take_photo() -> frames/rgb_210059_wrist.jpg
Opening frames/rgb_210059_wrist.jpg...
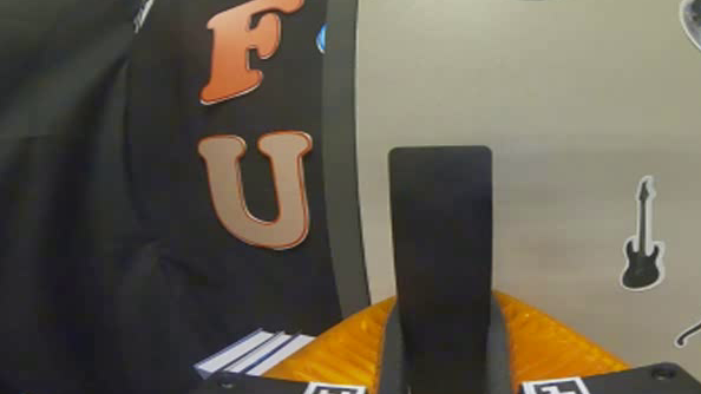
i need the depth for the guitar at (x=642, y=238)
13.0 cm
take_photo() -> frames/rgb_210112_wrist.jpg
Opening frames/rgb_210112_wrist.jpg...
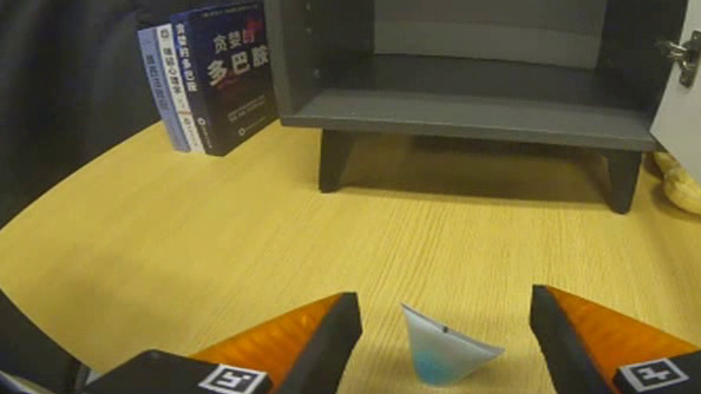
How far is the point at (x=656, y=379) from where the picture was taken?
5.9 cm
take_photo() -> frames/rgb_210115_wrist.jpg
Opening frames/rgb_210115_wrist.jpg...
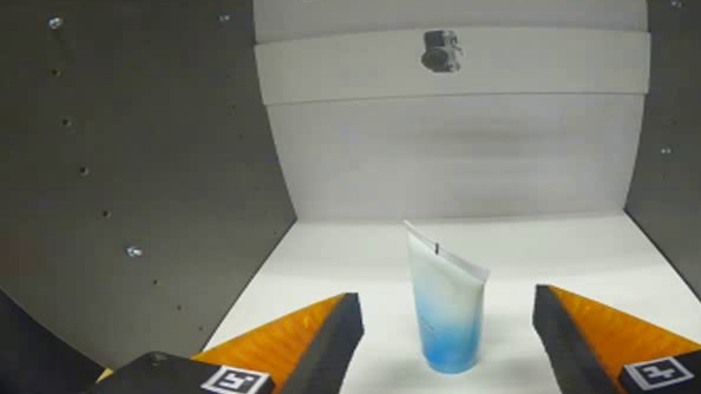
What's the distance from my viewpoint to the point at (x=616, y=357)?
8.3 cm
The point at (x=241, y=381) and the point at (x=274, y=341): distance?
3.4 cm
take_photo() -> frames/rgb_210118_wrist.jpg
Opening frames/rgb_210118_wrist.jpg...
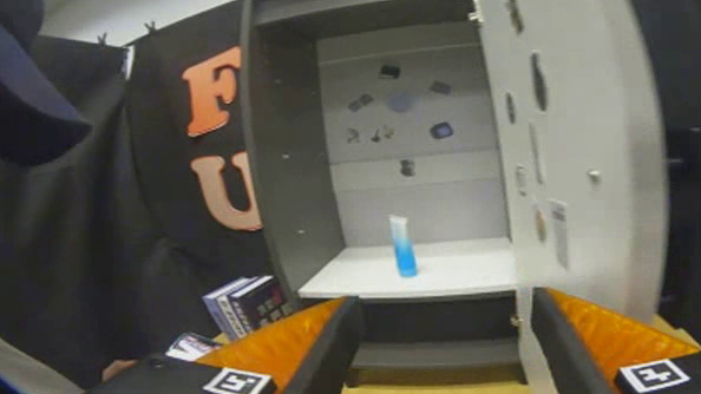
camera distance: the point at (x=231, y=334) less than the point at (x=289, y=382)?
nope
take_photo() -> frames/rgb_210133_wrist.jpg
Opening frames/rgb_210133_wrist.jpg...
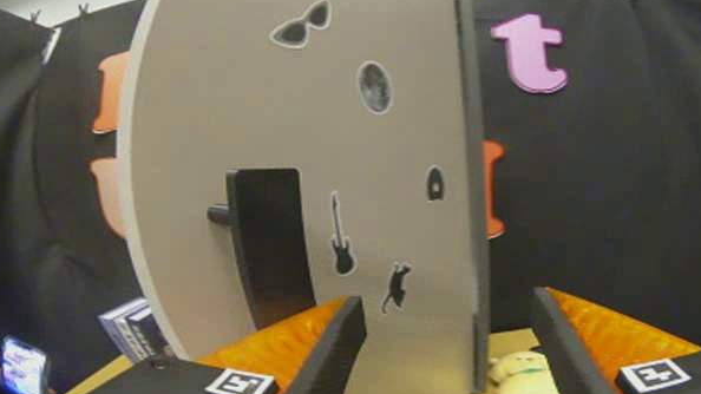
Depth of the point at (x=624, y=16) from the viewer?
80.6 cm
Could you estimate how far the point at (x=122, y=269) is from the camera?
91.9 cm
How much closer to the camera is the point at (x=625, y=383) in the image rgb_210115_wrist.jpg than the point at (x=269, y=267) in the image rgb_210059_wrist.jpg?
74.0 cm
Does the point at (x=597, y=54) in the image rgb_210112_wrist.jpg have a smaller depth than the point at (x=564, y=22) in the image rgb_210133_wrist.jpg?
yep
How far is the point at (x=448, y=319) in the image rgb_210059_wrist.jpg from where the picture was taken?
11.8 cm
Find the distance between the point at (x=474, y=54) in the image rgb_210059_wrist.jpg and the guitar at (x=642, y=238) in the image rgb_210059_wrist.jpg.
11.7 cm
